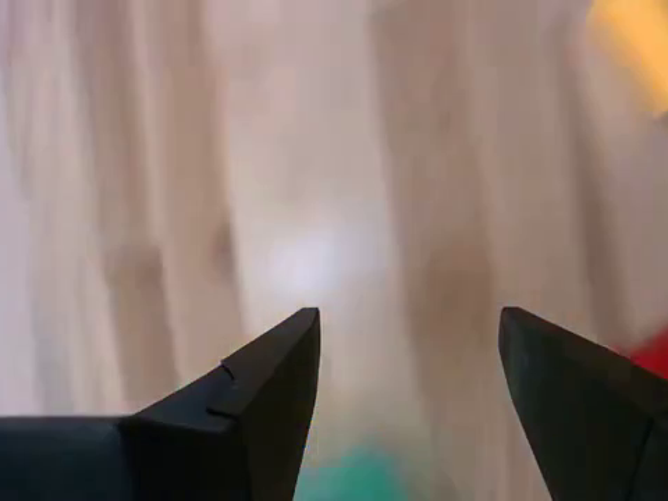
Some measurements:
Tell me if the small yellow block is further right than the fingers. yes
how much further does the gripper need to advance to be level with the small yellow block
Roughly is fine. 11 cm
